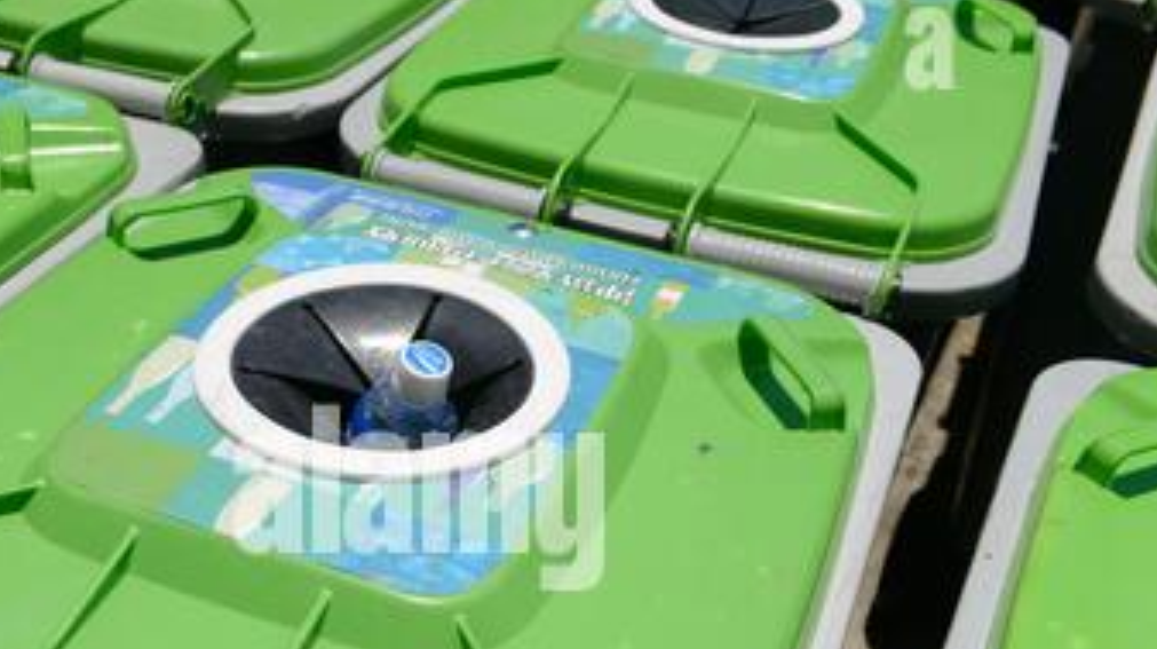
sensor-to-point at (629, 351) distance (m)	1.24
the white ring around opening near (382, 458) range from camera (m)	1.16
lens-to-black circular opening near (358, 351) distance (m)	1.26
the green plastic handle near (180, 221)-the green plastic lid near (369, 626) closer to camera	green plastic lid
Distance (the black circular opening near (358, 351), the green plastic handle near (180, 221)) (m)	0.18
